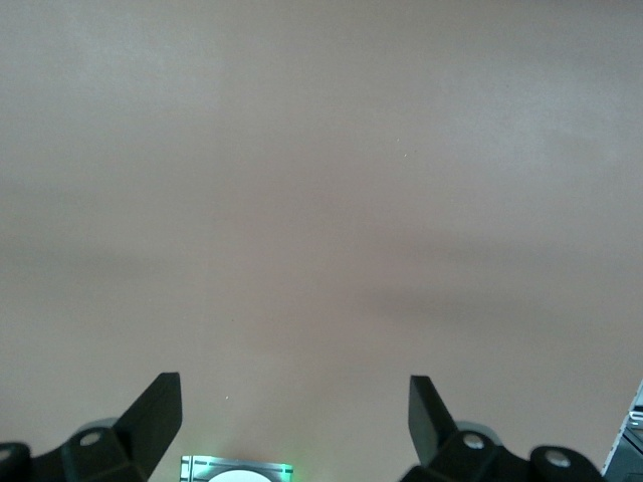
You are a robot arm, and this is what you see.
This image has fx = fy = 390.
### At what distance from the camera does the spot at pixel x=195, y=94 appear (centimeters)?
51 centimeters

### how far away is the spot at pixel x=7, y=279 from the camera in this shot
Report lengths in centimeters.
57 centimeters

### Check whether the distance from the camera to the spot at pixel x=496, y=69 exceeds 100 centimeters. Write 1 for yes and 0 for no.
0

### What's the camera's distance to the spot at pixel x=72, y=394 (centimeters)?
63 centimeters

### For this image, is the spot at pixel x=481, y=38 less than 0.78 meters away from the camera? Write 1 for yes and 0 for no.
1

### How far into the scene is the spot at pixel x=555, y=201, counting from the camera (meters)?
0.57 meters

